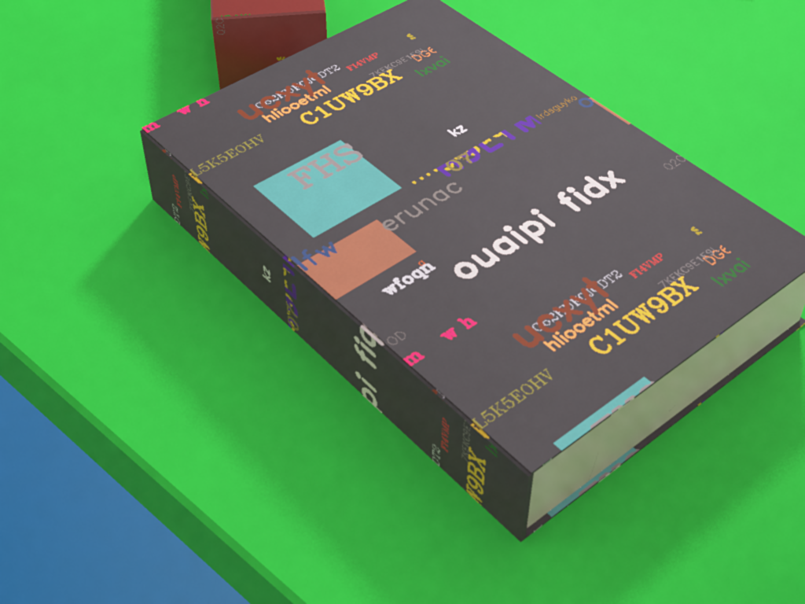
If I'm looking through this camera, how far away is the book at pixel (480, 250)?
About 0.427 m.

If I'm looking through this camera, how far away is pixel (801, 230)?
About 0.485 m.

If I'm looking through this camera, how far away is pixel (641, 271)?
About 0.421 m.

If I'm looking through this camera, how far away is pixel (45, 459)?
About 1.268 m.

